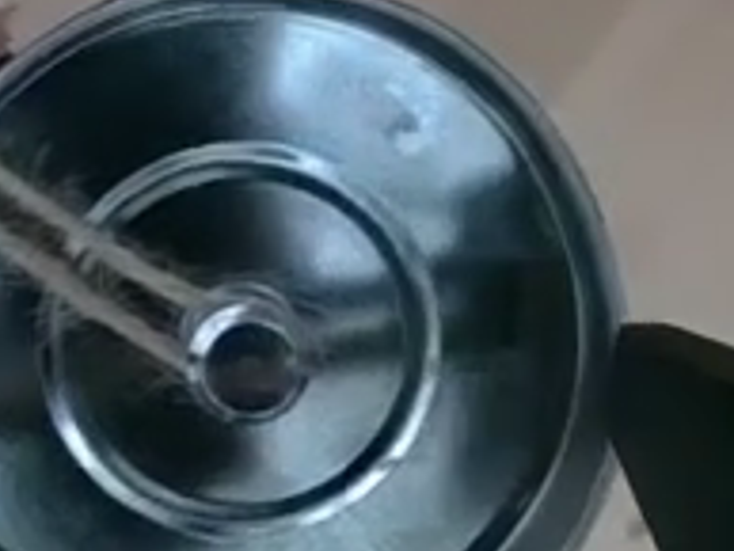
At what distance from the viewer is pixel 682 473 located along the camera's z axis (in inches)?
4.23

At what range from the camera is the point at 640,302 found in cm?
22.6

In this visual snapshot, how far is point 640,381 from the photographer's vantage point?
0.372 ft

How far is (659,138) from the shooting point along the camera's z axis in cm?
22.3

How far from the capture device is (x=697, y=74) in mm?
223

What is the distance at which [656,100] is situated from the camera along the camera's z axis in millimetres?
222

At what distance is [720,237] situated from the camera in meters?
0.227
